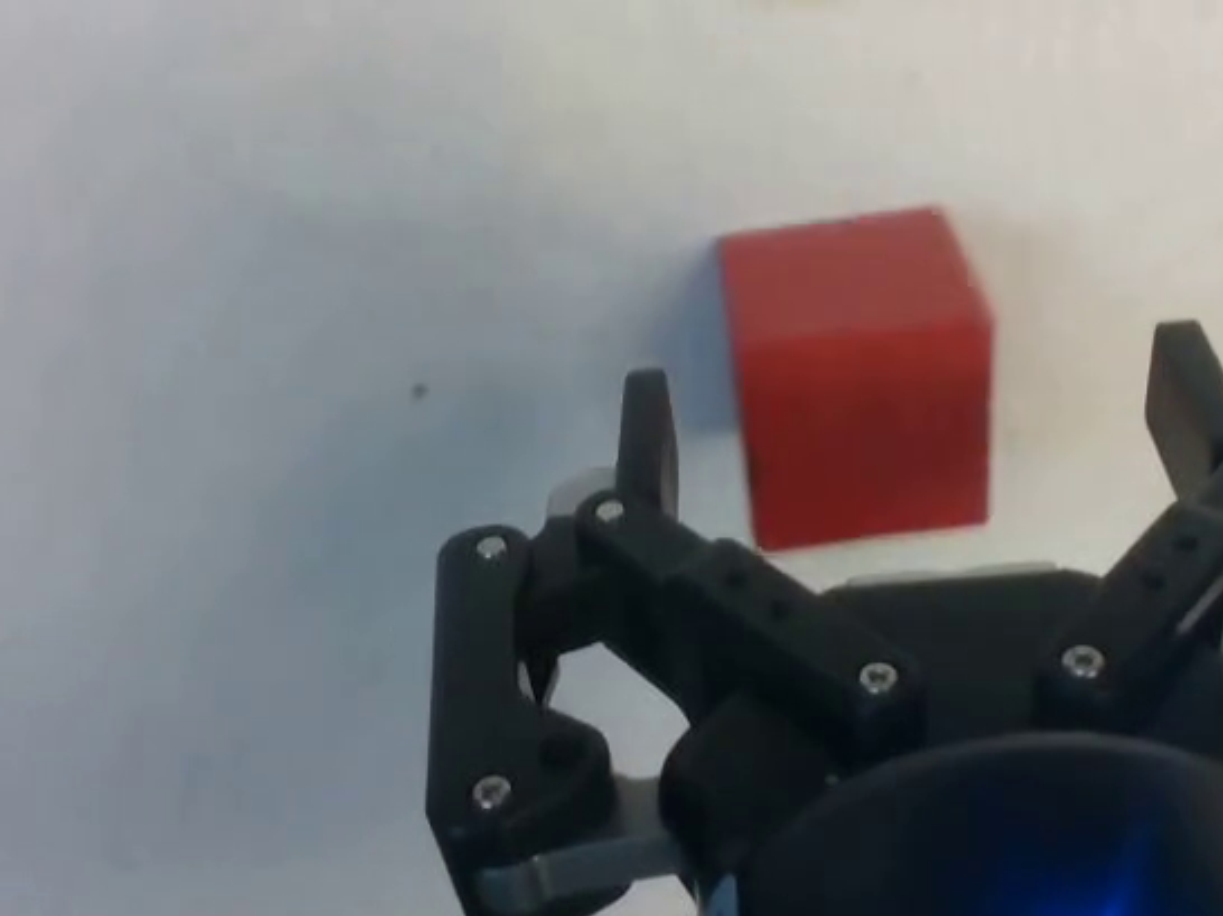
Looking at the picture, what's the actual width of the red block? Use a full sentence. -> The width of the red block is 45mm.
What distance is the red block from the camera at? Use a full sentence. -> Measured from the camera, the red block is 240mm away.
